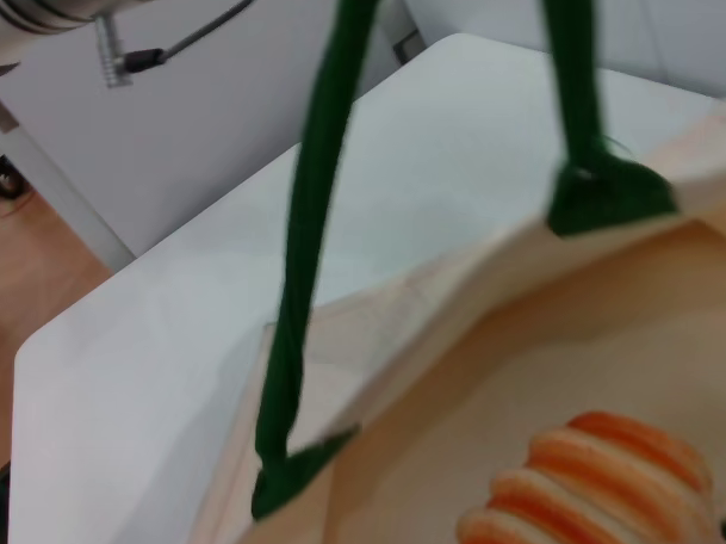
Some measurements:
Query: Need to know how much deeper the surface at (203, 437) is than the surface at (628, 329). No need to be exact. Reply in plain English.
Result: The additional distance from the camera to the surface at (203, 437), beyond the surface at (628, 329), is 12 cm.
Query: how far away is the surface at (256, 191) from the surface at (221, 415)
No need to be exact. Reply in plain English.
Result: In the real scene, the surface at (221, 415) and the surface at (256, 191) are separated by 29 cm, point to point.
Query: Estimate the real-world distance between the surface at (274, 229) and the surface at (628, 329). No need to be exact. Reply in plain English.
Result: distance from the surface at (274, 229) to the surface at (628, 329) is roughly 36 cm
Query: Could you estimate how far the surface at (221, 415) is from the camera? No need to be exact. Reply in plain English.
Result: Relative to the camera, the surface at (221, 415) sits at a depth of 49 cm.
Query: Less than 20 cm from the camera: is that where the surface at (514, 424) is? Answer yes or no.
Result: no
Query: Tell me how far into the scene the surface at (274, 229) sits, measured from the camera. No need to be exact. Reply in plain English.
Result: Along the camera's viewing axis, the surface at (274, 229) is 65 cm out.
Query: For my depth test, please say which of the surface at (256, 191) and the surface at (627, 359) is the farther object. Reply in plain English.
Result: Given the surface at (256, 191) and the surface at (627, 359), the farther one from the lens is the surface at (256, 191).
